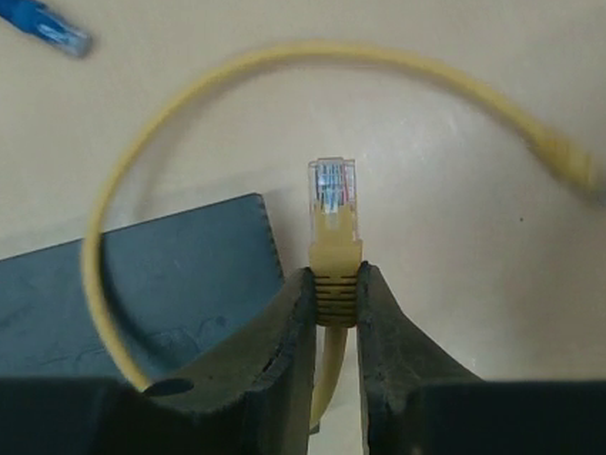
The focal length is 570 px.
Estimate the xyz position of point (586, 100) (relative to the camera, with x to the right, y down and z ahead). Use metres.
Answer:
(0.133, -0.059, 0.249)

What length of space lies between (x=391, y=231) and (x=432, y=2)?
108 mm

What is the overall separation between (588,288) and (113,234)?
209mm

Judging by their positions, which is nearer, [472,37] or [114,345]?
[114,345]

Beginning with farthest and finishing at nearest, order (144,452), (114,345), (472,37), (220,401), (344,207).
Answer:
(472,37), (114,345), (344,207), (220,401), (144,452)

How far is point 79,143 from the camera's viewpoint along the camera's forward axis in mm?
259

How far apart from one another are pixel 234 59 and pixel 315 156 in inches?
2.25

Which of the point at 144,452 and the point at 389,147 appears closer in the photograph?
the point at 144,452

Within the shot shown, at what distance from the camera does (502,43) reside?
9.88 inches

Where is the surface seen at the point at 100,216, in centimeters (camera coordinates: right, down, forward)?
(-8.8, -0.5, 25.5)

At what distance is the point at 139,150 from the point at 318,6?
4.09 inches

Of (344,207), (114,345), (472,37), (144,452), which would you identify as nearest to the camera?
(144,452)

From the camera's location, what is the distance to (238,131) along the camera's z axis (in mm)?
256

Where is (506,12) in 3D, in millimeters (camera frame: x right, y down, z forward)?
(95, -100, 251)

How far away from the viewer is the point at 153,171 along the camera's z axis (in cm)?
25.8

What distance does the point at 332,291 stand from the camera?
142mm

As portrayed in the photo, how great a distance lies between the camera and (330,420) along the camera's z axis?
25.5 centimetres

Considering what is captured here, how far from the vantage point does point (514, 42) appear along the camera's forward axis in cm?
25.1

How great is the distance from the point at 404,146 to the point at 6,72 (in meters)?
0.181

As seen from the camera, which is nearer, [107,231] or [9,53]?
[107,231]

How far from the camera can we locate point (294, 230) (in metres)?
0.255

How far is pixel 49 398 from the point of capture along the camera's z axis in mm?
36

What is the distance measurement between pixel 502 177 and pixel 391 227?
0.056 meters
